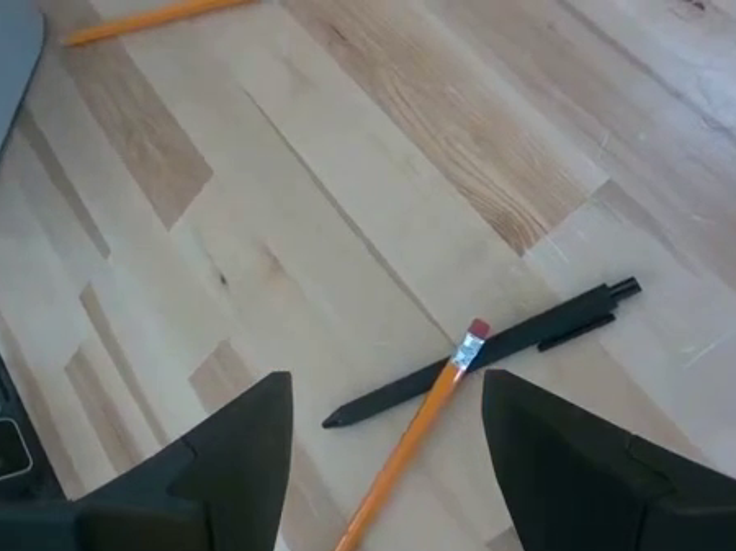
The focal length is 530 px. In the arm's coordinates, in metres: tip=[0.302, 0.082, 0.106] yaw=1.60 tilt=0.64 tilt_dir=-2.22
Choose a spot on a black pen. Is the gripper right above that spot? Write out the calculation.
Black pen: pixel (483, 353)
Going straight down, the gripper lands at: (509, 352)
Error right in the picture ~ -0.010 m
Error up in the picture ~ -0.001 m
Picture right, in the arm's axes = (cos(yaw), sin(yaw)) = (cos(1.60), sin(1.60)) = (-0.029, 1.000)
Picture up, in the arm's axes = (-sin(yaw), cos(yaw)) = (-1.000, -0.029)
Move = error right * picture right + error up * picture up = -0.010 * (-0.029, 1.000) + (-0.001) * (-1.000, -0.029) = (0.001, -0.010) m
New position = tip + move = (0.302, 0.082) + (0.001, -0.010) = (0.303, 0.072) m
Length of the move = sqrt(0.001**2 + (-0.010)**2) = 0.010 m
Lined up (within 0.02 m)? 0.010 < 0.02, so yes
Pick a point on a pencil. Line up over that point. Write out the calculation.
Pencil: pixel (409, 434)
Going straight down, the gripper lands at: (509, 352)
Error right in the picture ~ -0.040 m
Error up in the picture ~ -0.035 m
Picture right, in the arm's axes = (cos(yaw), sin(yaw)) = (cos(1.60), sin(1.60)) = (-0.029, 1.000)
Picture up, in the arm's axes = (-sin(yaw), cos(yaw)) = (-1.000, -0.029)
Move = error right * picture right + error up * picture up = -0.040 * (-0.029, 1.000) + (-0.035) * (-1.000, -0.029) = (0.036, -0.039) m
New position = tip + move = (0.302, 0.082) + (0.036, -0.039) = (0.338, 0.043) m
Length of the move = sqrt(0.036**2 + (-0.039)**2) = 0.053 m
Lined up before moving (within 0.02 m)? 0.053 >= 0.02, so no
